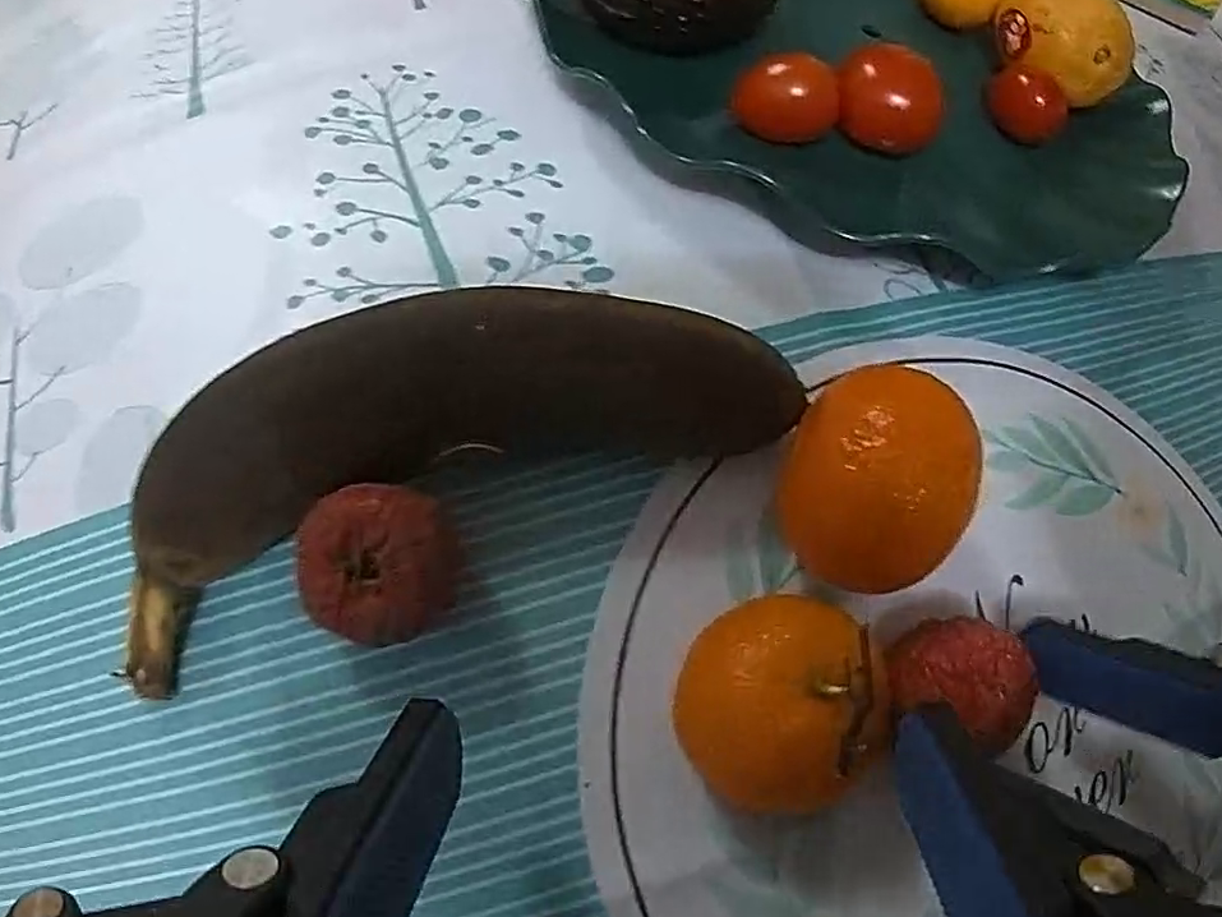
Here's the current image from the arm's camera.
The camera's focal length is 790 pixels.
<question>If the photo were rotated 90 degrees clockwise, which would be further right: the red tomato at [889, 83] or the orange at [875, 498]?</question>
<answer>The red tomato.</answer>
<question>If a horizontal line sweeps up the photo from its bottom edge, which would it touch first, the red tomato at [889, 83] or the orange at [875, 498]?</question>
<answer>The orange.</answer>
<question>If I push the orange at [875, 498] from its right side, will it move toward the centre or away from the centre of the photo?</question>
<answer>Toward the centre.</answer>
